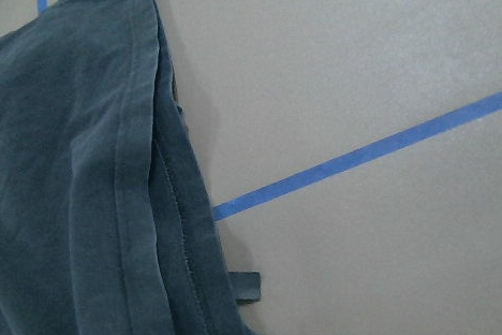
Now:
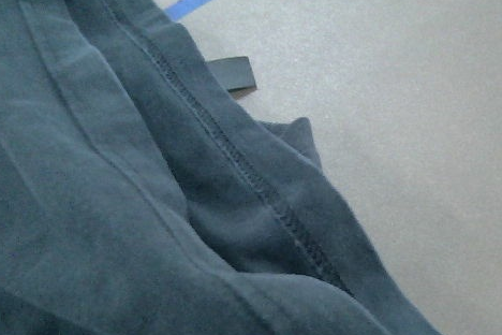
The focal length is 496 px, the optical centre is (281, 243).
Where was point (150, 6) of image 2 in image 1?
[204, 204]
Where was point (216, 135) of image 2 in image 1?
out of view
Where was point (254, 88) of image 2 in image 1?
[257, 301]
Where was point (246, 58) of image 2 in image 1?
[259, 274]
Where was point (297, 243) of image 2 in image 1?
out of view
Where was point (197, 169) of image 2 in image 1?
out of view
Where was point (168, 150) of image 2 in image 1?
out of view
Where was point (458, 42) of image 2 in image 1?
[409, 311]
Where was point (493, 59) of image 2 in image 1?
out of view
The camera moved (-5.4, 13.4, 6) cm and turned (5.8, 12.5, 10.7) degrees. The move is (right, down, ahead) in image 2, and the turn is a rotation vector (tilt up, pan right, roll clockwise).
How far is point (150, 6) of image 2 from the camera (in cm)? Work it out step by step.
Match in image 1: (204, 204)
Lens distortion: small
With the camera's turn undone = (204, 204) rotated by (-5.8, -12.5, -10.7) degrees = (87, 280)
Parallax in y = 280 - 6 = 274 px
Pixels from centre = 280 - 243 = 37 px
Depth = (focal length × move down - pixels from centre × move ahead) / parallax = (496 × 13.4 - 37 × 6) / 274 = (6646.4 - 222) / 274 = 6424.4 / 274 = 23.4 cm
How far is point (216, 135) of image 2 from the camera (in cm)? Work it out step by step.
Match in image 1: out of view, so can't triangulate
Depth ≈ 18.6 cm
